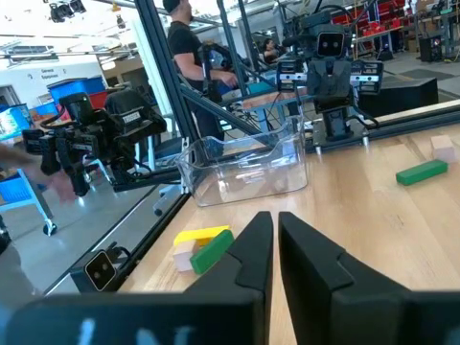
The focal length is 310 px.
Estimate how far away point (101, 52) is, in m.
4.837
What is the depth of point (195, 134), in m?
0.779
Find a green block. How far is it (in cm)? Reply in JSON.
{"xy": [433, 168], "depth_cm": 47.7}
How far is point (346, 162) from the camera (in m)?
0.621
